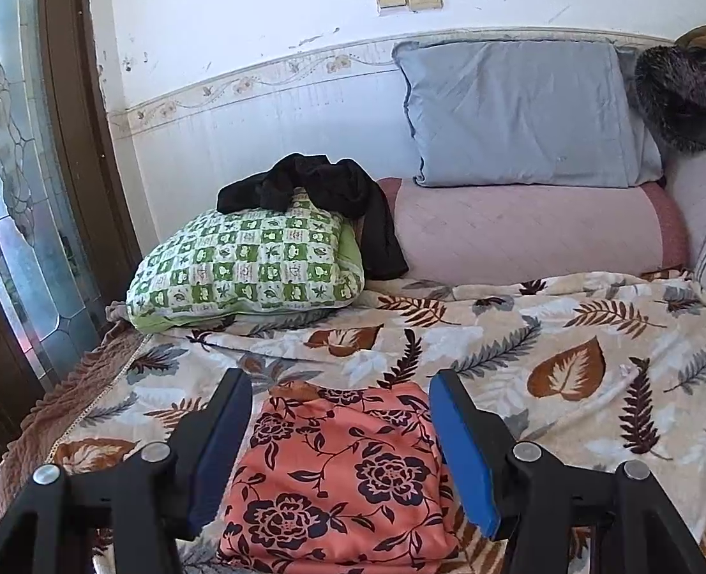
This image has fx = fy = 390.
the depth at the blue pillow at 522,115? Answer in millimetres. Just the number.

778

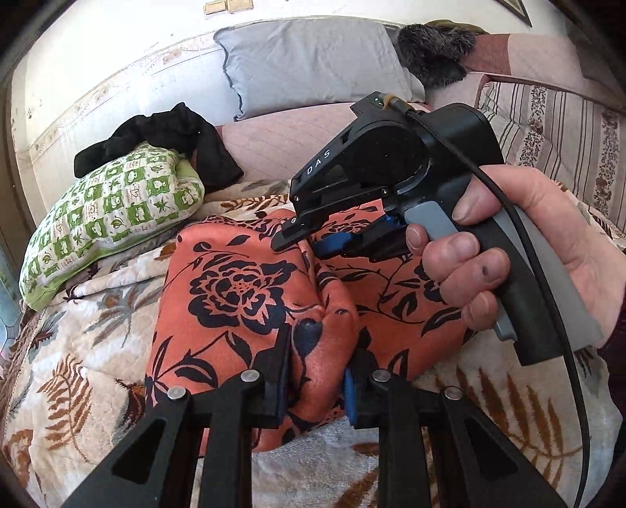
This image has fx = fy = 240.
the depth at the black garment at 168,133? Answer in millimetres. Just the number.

426

